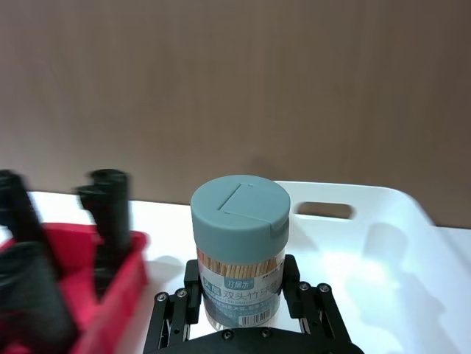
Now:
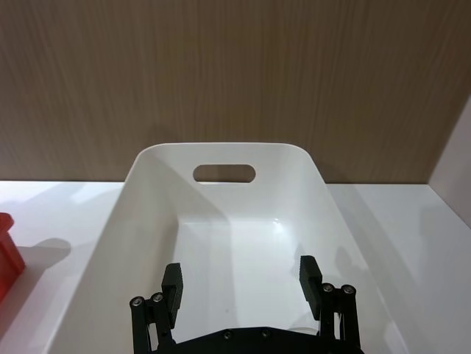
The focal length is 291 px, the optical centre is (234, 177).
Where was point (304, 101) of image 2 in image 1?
[401, 145]
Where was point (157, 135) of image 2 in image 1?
[257, 169]
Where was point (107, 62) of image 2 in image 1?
[224, 106]
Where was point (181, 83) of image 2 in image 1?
[286, 125]
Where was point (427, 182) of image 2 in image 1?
out of view
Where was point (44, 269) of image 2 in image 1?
[164, 282]
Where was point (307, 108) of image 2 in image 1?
[404, 152]
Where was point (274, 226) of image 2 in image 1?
[368, 263]
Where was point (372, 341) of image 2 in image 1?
out of view
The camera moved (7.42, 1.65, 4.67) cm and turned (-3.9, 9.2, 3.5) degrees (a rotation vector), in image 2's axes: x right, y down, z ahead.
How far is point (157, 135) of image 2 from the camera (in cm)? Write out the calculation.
In image 1: (257, 169)
Lens distortion: small
Without the rotation = (257, 169) rotated by (3.9, -9.2, -3.5) degrees = (209, 149)
Parallax in x = 209 - 157 = 52 px
Pixels from centre = 209 - 234 = -25 px
Depth = (focal length · move right - pixels from centre · move ahead) / parallax = (291 · 7.42 - (-25) · 4.67) / 52 = (2159.22 - (-116.75)) / 52 = 2275.97 / 52 = 43.8 cm
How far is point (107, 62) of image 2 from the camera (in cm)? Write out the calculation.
In image 1: (224, 106)
Lens distortion: small
Without the rotation = (224, 106) rotated by (3.9, -9.2, -3.5) degrees = (171, 85)
Parallax in x = 171 - 107 = 64 px
Pixels from centre = 171 - 234 = -63 px
Depth = (focal length · move right - pixels from centre · move ahead) / parallax = (291 · 7.42 - (-63) · 4.67) / 64 = (2159.22 - (-294.21)) / 64 = 2453.43 / 64 = 38.3 cm
